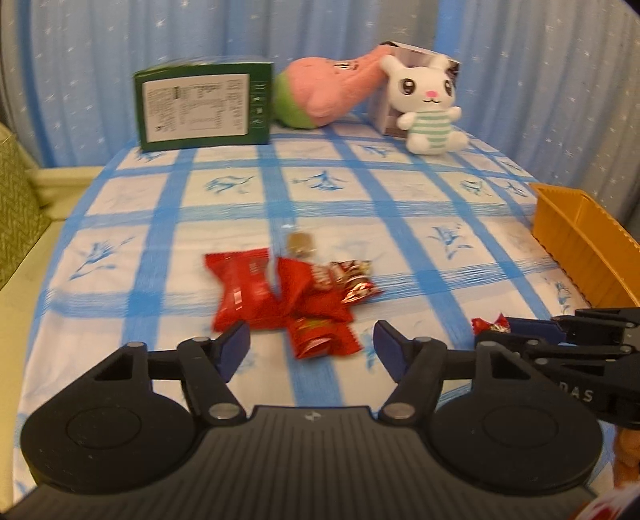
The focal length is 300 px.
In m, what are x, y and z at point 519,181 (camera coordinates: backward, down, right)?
(-0.479, -0.143, 0.413)

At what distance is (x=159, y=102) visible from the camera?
346 mm

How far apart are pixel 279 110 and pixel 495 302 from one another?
448 mm

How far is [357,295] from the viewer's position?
216mm

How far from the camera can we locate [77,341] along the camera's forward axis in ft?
0.529

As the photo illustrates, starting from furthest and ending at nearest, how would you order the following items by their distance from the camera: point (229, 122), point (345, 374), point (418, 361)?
point (229, 122) > point (345, 374) > point (418, 361)

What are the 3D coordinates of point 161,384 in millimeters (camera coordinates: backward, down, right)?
(-152, 79, -91)

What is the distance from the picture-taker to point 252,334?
19.4 centimetres

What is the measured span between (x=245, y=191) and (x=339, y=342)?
207mm

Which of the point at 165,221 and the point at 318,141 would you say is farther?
the point at 318,141

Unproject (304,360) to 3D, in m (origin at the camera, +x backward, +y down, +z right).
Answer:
(-0.185, 0.069, -0.005)

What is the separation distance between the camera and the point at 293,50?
0.635m

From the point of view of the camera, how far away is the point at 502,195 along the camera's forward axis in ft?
1.335

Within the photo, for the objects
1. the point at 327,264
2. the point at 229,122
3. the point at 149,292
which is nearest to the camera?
the point at 149,292

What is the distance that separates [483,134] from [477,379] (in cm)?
90.0

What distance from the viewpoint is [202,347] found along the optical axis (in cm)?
9.6

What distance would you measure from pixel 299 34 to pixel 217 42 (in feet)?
0.694

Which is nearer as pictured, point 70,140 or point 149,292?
point 149,292

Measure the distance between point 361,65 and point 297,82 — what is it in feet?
0.422

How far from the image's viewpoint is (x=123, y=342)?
0.563 feet

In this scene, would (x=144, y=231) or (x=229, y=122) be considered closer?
(x=144, y=231)

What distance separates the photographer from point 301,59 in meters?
0.467

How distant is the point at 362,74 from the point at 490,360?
52.8 centimetres
